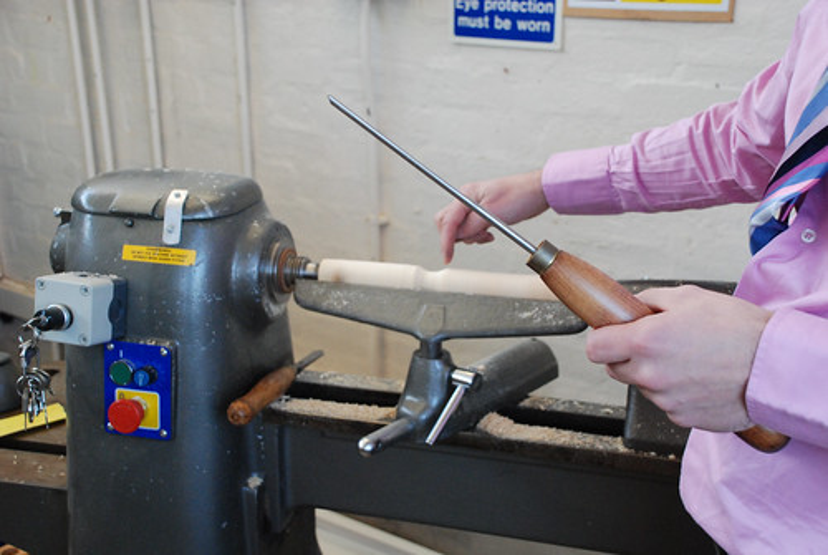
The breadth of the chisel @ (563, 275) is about 30 mm.
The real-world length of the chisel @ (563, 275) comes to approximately 410 mm.
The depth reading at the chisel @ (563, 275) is 931 mm.
